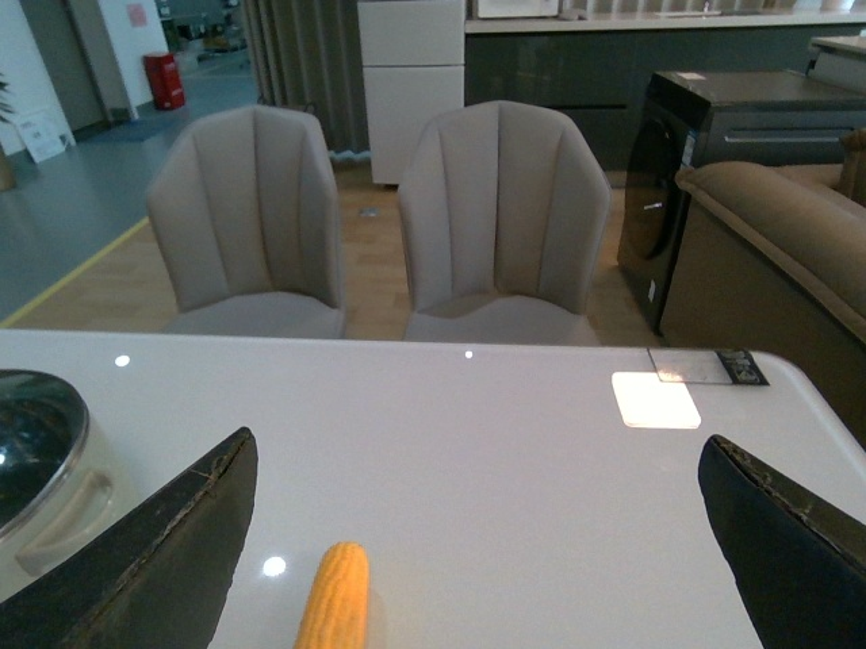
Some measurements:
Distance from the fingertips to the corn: 13.0 inches.
